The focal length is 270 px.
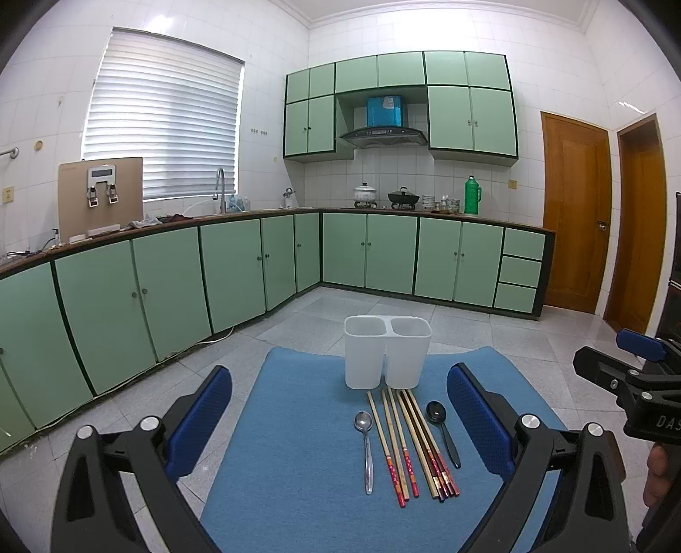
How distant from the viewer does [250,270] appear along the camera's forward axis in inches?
69.88

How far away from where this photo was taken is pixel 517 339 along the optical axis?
1.597 meters

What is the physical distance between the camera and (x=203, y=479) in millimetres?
629

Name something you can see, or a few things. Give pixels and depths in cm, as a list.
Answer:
- blue mat [296,450]: 32.6 cm
- black spoon [442,431]: 35.4 cm
- silver spoon [366,446]: 33.3 cm
- white two-compartment utensil holder [384,349]: 43.8 cm

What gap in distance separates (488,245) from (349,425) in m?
2.014

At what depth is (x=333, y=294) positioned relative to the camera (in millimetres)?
2532

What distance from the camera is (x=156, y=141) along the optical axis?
1.421 meters

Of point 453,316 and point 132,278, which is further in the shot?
point 453,316

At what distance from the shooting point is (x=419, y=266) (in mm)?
2254

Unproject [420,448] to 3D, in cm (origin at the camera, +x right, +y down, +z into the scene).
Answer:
(11.8, 25.2, 32.2)

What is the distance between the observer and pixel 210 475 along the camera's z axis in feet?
2.156

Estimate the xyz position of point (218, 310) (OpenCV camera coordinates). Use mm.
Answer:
(-778, 214, 1571)

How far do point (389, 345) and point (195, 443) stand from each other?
0.392m

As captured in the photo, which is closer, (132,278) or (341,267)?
(132,278)

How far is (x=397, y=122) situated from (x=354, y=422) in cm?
258.8

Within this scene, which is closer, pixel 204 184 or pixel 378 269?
pixel 204 184

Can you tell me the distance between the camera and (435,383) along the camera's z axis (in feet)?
1.576

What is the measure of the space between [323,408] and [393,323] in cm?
20.0
